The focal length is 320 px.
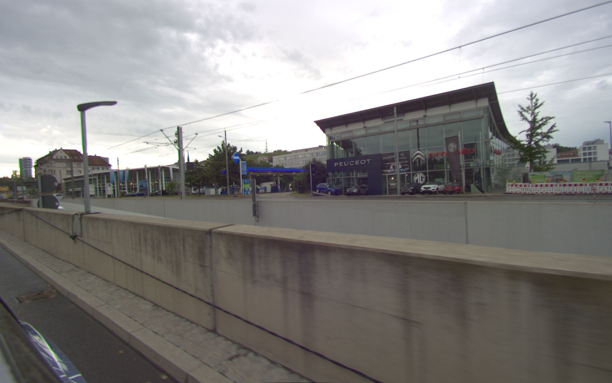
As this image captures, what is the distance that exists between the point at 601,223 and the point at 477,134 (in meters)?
39.5

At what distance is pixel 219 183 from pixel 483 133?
1714 inches

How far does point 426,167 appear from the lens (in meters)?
42.2

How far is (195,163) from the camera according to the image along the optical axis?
227 ft

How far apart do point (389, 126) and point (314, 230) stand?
115ft

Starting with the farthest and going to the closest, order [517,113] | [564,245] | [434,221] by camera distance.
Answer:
[517,113], [434,221], [564,245]

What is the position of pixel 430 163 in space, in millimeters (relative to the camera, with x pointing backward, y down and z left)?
(-42279, -3499, -17233)

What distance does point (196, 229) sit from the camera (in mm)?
20636

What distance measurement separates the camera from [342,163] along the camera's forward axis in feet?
165

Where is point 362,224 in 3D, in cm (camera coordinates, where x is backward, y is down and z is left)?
(-1262, 132, -242)

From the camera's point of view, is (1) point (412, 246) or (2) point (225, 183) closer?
(1) point (412, 246)

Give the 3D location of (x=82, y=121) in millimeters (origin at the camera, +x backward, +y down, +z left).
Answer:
(-6041, -1277, 4160)

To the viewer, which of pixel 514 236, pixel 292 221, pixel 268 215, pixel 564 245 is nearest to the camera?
pixel 564 245

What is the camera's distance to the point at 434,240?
1079 centimetres

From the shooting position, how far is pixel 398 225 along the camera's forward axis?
1164cm

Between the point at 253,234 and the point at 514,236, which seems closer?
the point at 514,236

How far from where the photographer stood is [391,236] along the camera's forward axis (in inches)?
465

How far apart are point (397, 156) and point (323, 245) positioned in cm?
2960

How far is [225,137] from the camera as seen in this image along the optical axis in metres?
59.1

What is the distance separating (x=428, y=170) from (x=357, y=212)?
33.0 m

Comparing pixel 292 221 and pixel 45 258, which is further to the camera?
pixel 292 221

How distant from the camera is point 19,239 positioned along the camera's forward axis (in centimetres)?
1007

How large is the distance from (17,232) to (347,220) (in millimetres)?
11515
